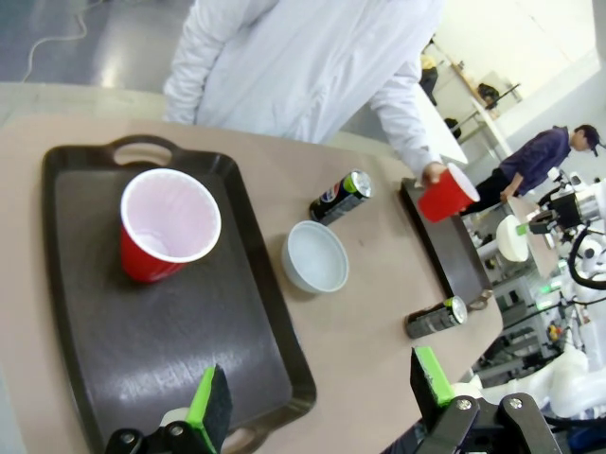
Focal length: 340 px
<question>How far is the tabletop seen at (360,312) from where the picture was taken?</question>
<answer>approximately 571 mm</answer>
<question>Are the camera and the slim black drink can seen at (341,197) separated by more than 1000 mm? Reply YES or NO.</question>
<answer>NO</answer>
<question>the depth at the surface at (91,93)?</question>
<answer>approximately 1403 mm</answer>
<question>Is it the surface at (42,429) or the surface at (411,88) that's farther from the camera?</question>
<answer>the surface at (411,88)</answer>
<question>I'm wondering how far the slim black drink can seen at (341,197) is from the tabletop seen at (360,312).</question>
<answer>approximately 199 mm</answer>
<question>Which of the surface at (425,141) and the surface at (79,31) is at the greater distance from the camera?</question>
<answer>the surface at (79,31)</answer>
<question>How much distance lies between the surface at (42,429) and the surface at (411,88), point to point?</question>
<answer>approximately 870 mm</answer>
